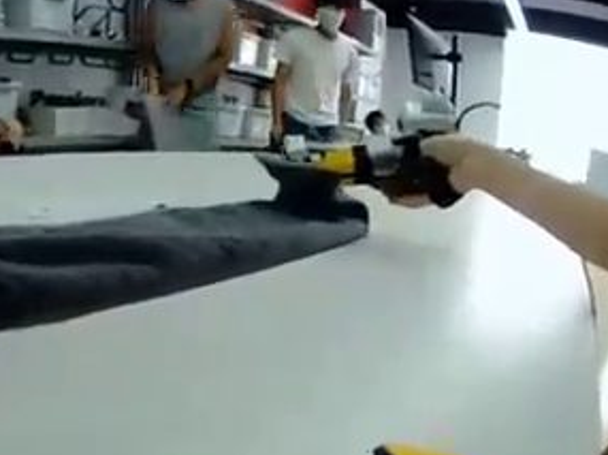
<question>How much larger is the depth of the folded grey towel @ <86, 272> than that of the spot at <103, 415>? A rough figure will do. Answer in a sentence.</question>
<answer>Depth-wise, the folded grey towel @ <86, 272> exceeds the spot at <103, 415> by 10 cm.</answer>
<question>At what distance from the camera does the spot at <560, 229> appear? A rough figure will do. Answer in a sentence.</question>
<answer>The spot at <560, 229> is at a depth of 47 cm.</answer>
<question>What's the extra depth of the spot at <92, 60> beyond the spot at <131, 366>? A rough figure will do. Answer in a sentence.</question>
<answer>The camera's distance to the spot at <92, 60> is greater than its distance to the spot at <131, 366> by 233 cm.</answer>
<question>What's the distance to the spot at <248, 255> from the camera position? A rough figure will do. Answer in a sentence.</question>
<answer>In camera coordinates, the spot at <248, 255> has a depth of 41 cm.</answer>
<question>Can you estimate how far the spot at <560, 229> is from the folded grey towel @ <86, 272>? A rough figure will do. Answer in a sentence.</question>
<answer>Between the folded grey towel @ <86, 272> and the spot at <560, 229>, the distance is 49 cm.</answer>
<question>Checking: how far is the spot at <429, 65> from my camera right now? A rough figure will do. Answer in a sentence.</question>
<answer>The photo places the spot at <429, 65> at a depth of 231 cm.</answer>
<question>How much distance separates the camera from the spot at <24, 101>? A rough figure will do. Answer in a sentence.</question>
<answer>The spot at <24, 101> appears at a camera distance of 223 cm.</answer>
